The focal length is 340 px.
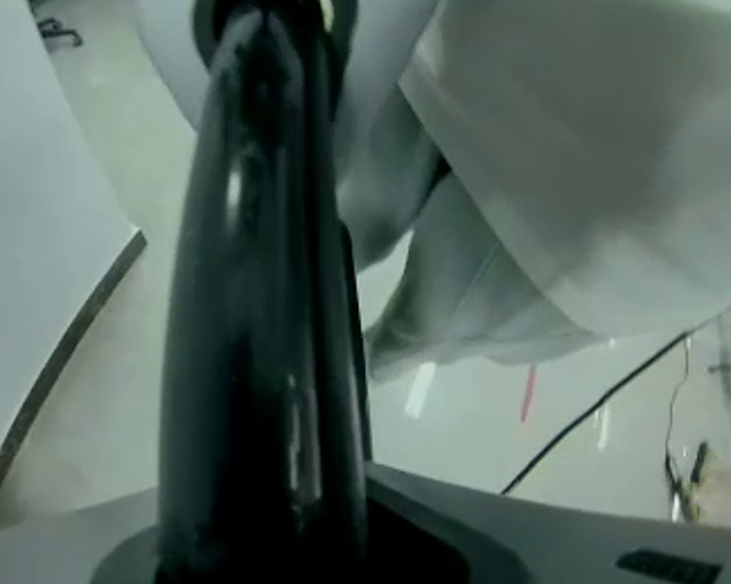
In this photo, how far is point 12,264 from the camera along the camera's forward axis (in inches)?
18.65

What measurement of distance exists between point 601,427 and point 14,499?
2.12 meters

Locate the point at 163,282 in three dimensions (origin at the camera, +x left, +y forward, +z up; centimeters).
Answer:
(63.3, 95.0, 3.1)

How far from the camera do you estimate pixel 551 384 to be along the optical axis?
50.97 inches

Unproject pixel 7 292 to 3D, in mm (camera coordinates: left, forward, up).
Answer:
(747, 479, 4)

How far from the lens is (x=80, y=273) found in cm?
70.5

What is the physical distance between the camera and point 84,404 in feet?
2.42

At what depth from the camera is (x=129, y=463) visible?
0.73 m

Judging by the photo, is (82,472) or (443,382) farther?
(443,382)

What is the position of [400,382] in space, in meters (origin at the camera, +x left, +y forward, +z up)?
(-0.116, 1.084, -0.289)

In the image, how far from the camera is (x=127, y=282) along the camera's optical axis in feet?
2.95

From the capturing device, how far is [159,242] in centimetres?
98.3

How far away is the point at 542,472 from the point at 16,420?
66.96 inches

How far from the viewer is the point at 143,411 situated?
0.80 metres

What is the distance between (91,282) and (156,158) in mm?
598

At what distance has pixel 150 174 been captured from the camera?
1.06 metres

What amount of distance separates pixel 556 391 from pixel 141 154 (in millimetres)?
1890

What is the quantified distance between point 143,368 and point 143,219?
0.52 meters

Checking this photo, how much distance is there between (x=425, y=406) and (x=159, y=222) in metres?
1.09
